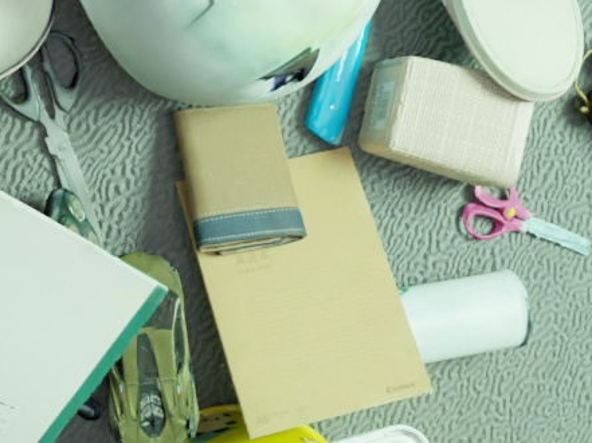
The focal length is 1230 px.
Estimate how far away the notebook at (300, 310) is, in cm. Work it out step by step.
Edge pixels: (290, 159), (362, 411)
Physical size ≈ 20.5 cm
Apparent size = √((362 - 290)² + (411 - 159)²) = 262 px
Distance from the camera = focal length × physical size / apparent size = 1230 × 20.5 / 262 = 96.2 cm
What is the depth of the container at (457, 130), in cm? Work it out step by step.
Edge pixels: (365, 98), (527, 138)
Physical size ≈ 13.5 cm
Apparent size = √((527 - 365)² + (138 - 98)²) = 167 px
Distance from the camera = focal length × physical size / apparent size = 1230 × 13.5 / 167 = 99.4 cm
